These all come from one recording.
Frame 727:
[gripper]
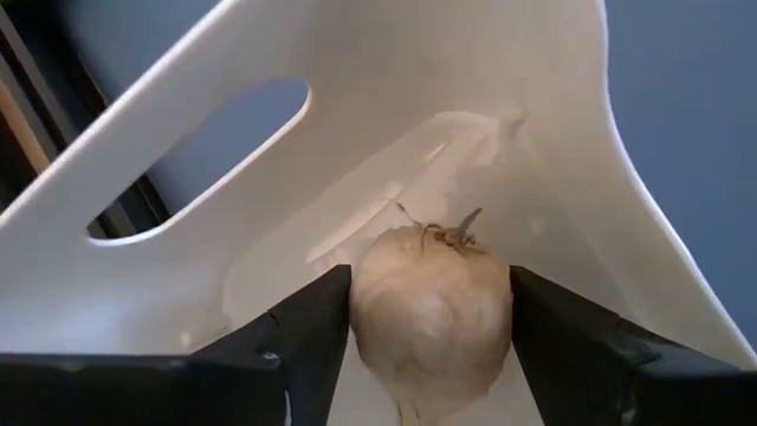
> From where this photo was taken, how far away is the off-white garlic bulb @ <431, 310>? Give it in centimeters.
8.9 cm
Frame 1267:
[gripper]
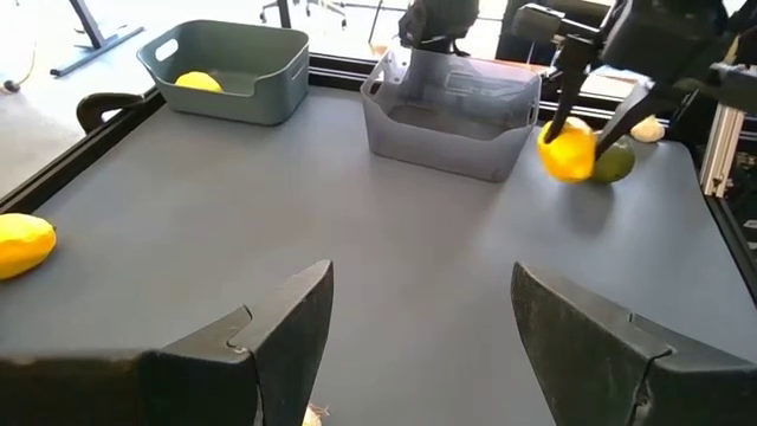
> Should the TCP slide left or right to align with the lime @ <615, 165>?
right
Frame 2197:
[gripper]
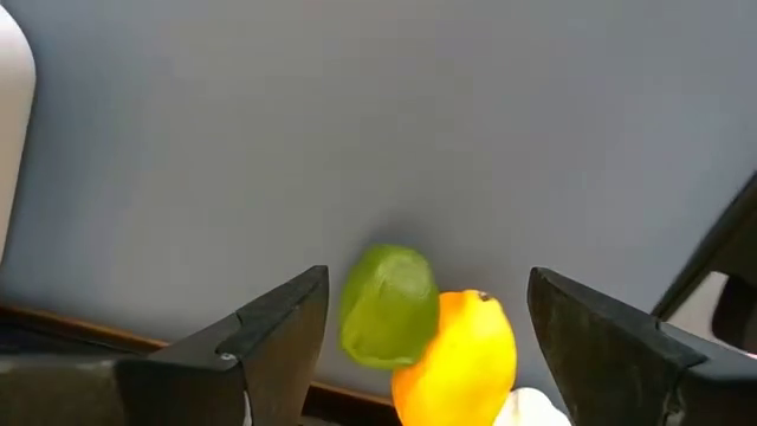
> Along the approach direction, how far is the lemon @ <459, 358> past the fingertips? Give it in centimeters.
4.2 cm
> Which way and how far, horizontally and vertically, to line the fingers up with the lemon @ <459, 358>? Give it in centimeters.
right: 2.4 cm / down: 6.1 cm
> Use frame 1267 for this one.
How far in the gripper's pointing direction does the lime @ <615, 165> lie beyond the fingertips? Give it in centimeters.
32.4 cm
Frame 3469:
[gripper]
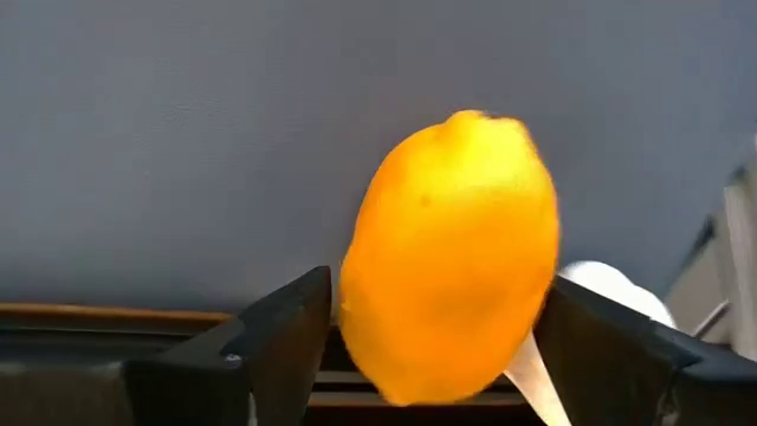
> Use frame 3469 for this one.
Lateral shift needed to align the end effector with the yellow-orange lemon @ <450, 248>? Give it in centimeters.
right: 0.4 cm
